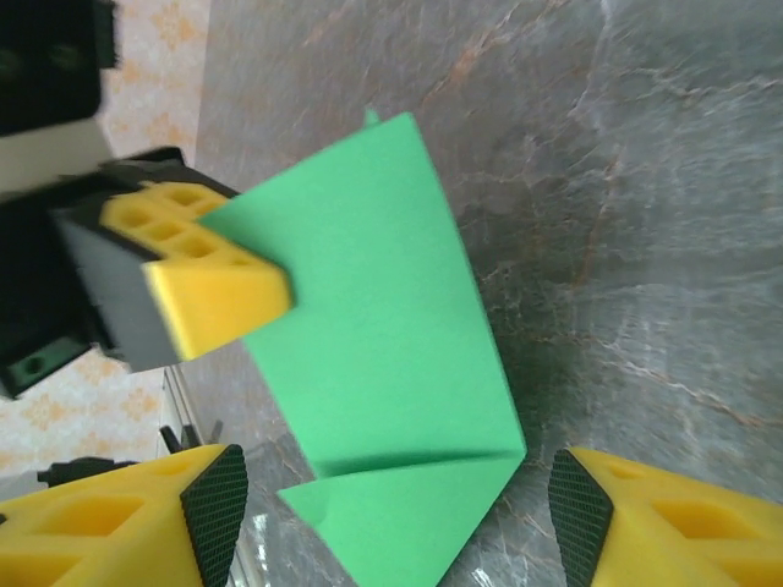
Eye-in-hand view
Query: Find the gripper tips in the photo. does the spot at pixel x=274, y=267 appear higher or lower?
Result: higher
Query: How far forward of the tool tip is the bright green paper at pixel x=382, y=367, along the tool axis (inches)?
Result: approximately 2.1 inches
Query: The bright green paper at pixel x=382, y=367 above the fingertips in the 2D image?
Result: yes
